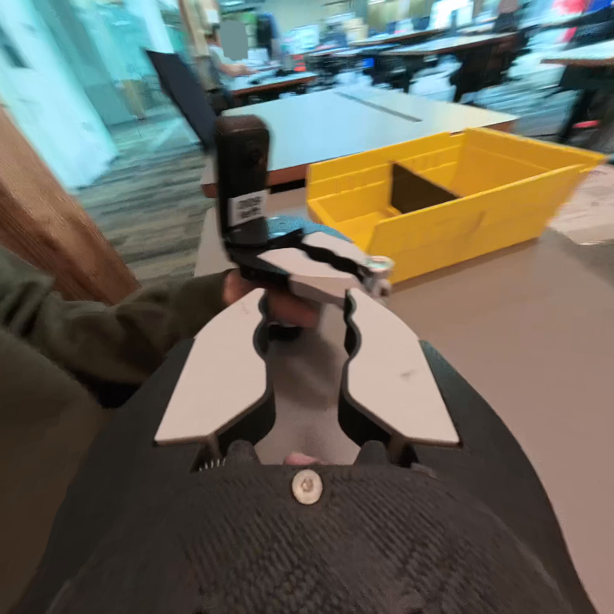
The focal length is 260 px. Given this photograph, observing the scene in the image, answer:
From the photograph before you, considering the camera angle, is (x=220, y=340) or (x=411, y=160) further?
(x=411, y=160)

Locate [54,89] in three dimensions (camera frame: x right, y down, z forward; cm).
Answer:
(-323.2, -278.2, 329.8)

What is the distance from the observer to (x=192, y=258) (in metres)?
1.799

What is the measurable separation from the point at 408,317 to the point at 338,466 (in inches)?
10.48

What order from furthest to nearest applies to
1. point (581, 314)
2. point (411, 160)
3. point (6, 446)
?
point (411, 160) > point (581, 314) > point (6, 446)

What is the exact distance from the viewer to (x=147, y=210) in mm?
2555

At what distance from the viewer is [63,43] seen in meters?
3.502

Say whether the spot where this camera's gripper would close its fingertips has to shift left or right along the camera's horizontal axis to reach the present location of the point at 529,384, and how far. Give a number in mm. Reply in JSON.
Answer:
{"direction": "right", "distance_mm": 195}

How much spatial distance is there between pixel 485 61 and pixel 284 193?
125.15 inches

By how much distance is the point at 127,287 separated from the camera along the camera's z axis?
2.482 feet

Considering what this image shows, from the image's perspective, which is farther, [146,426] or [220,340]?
[220,340]

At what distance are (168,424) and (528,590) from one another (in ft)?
0.244

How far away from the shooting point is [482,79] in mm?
2464

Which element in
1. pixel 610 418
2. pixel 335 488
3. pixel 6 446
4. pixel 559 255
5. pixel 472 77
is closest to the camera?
pixel 335 488

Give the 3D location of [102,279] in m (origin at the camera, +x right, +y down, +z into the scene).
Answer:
(-0.530, -0.071, 0.667)

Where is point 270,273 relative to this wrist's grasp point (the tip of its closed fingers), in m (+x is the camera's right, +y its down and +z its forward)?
(-0.026, -0.016, 0.036)

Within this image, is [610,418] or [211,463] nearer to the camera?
[211,463]

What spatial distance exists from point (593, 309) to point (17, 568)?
0.500m

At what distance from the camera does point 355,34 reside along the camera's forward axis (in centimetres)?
467.5

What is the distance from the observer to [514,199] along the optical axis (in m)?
0.286

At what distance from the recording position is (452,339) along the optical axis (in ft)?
0.879

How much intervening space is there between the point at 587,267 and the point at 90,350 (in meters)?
0.557

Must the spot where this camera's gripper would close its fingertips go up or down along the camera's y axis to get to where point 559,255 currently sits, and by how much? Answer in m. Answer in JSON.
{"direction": "up", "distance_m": 0.059}

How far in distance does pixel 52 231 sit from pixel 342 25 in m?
6.485

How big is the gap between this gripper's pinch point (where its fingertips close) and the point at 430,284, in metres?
0.242

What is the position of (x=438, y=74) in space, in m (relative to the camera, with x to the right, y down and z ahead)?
(2.299, -4.049, 4.490)

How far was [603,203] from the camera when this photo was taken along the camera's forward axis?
0.398 meters
